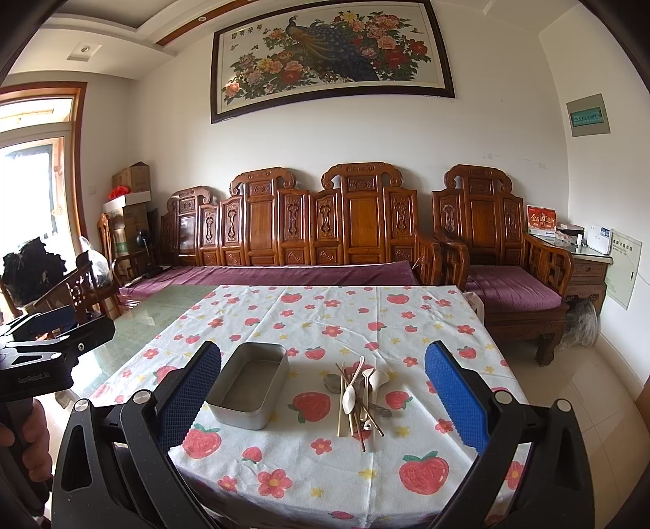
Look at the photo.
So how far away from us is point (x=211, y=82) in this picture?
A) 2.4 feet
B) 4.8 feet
B
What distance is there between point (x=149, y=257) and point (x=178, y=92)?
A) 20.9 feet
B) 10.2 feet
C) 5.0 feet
C
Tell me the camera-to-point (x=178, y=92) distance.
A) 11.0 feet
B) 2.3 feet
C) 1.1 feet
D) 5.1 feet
D
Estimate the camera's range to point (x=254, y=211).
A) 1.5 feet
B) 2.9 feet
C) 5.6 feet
C
